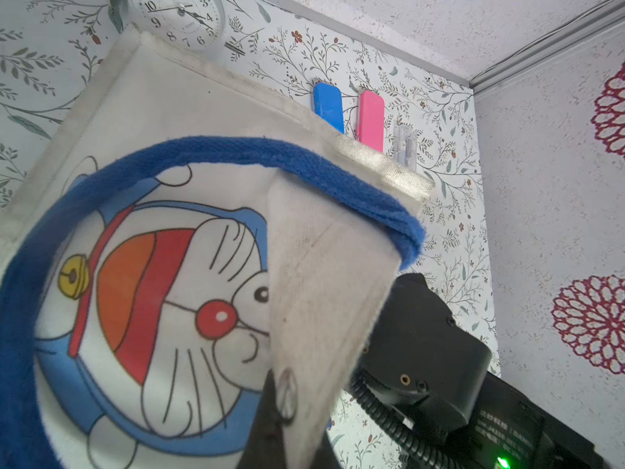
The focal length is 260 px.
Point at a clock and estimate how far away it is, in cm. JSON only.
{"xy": [185, 22], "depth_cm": 28.9}
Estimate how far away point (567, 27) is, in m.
0.52
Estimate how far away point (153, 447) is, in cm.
11.0
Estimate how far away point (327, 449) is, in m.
0.06
